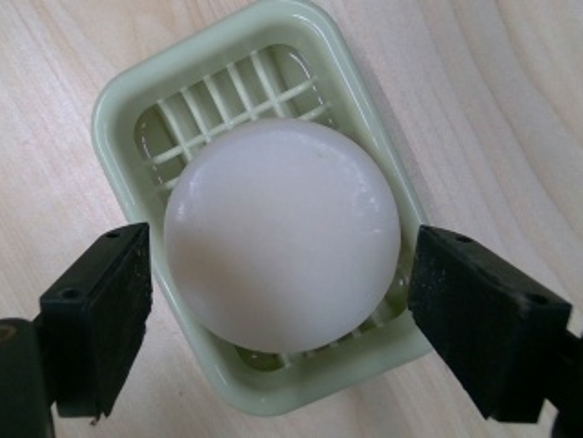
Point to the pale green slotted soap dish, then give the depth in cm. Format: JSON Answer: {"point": [130, 101], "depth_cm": 12.2}
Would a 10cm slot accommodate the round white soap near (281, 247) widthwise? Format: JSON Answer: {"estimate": true}
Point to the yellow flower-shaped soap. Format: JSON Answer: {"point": null}
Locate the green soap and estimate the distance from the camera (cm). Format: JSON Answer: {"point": null, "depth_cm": null}
